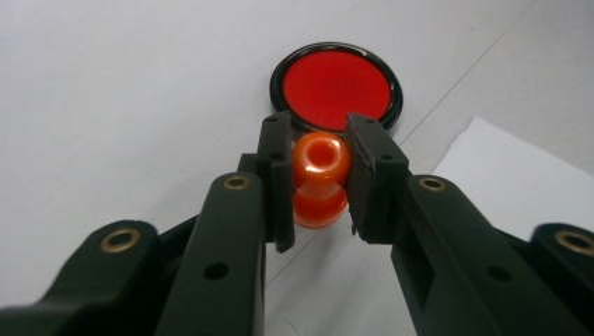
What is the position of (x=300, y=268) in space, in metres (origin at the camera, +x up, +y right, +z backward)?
(-0.040, 0.001, -0.123)

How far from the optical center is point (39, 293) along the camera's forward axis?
0.372ft

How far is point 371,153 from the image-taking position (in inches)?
3.29

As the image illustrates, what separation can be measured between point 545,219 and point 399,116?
0.082 m

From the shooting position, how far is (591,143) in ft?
0.531

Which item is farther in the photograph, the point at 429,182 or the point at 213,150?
the point at 213,150

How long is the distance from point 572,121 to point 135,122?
0.237 m

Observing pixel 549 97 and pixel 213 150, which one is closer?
pixel 213 150

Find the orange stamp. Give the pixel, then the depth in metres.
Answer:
(320, 181), 0.097 metres

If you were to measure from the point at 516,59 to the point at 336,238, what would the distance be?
170 millimetres

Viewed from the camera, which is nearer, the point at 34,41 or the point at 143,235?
the point at 143,235

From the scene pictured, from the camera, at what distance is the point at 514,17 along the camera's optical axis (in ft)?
0.700

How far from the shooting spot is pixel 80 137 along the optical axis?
5.81 inches

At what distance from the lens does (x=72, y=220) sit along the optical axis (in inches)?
5.02

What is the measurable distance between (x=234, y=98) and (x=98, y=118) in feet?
0.227

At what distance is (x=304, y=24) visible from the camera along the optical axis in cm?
19.9

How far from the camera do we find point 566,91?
18.0cm

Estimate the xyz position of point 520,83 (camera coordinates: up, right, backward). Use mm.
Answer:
(51, 135, -182)
